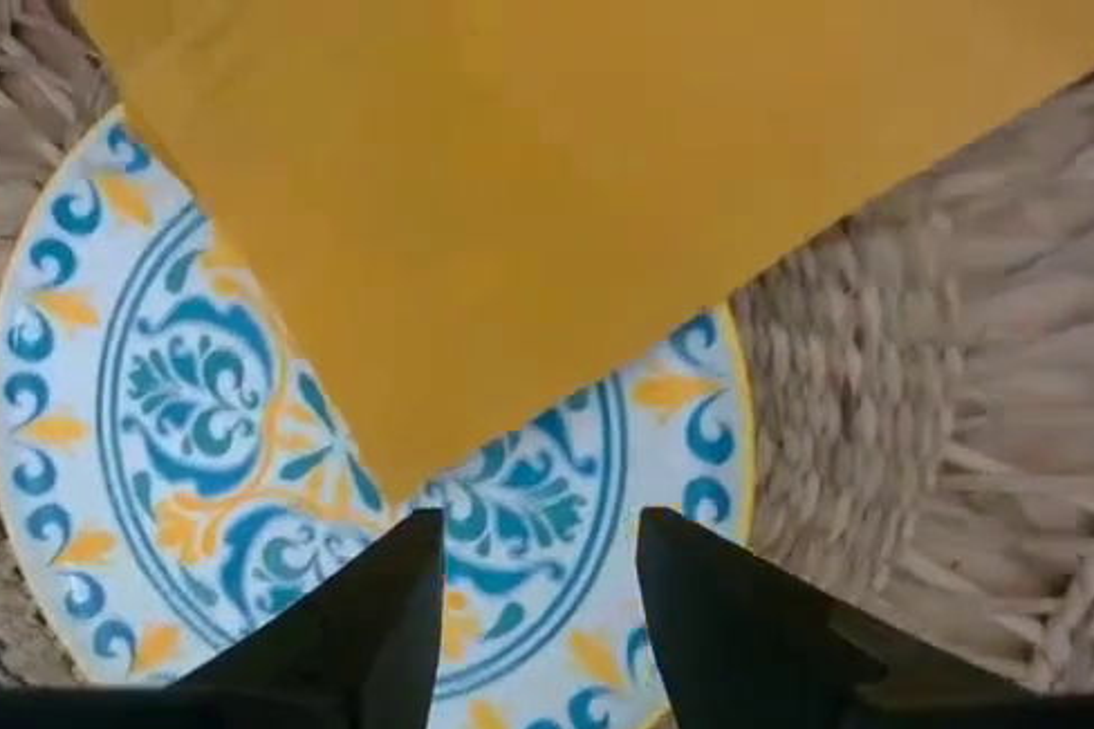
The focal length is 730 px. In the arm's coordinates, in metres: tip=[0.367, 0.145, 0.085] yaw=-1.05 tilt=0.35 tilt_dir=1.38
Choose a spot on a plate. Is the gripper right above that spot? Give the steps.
Plate: pixel (175, 427)
Where the gripper would land: (593, 447)
Error right in the image ≈ -0.116 m
Error up in the image ≈ 0.001 m
Image right, in the arm's axes = (cos(yaw), sin(yaw)) = (cos(-1.05), sin(-1.05)) = (0.498, -0.867)
Image up, in the arm's axes = (-sin(yaw), cos(yaw)) = (0.867, 0.498)
Move = error right × image right + error up × image up = -0.116 × (0.498, -0.867) + 0.001 × (0.867, 0.498) = (-0.057, 0.101) m
Goal = tip + move = (0.367, 0.145) + (-0.057, 0.101) = (0.310, 0.246) m
Length of the move = √((-0.057)² + 0.101²) = 0.116 m
Lined up (within 0.02 m)? 0.116 ≥ 0.02, so no
